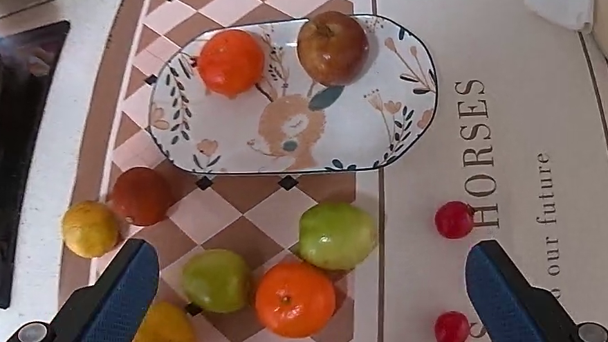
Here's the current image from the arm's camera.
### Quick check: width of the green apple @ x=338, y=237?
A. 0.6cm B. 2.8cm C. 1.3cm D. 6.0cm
D

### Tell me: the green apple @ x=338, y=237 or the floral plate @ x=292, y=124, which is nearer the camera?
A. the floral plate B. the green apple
B

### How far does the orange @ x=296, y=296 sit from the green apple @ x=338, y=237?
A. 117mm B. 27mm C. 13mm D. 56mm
D

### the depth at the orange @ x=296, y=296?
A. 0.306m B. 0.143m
A

